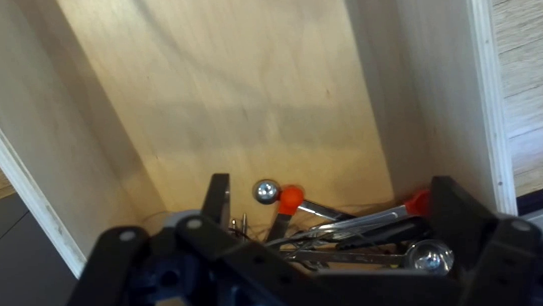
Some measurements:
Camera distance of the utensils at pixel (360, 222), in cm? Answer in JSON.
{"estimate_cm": 30.7}

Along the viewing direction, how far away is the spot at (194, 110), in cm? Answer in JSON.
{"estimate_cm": 27.7}

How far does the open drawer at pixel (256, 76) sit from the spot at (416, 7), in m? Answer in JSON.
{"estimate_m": 0.114}

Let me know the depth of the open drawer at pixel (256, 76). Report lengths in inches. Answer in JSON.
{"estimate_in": 10.7}

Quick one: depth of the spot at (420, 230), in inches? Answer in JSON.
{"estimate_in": 12.0}

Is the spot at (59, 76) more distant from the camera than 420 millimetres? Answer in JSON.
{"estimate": false}

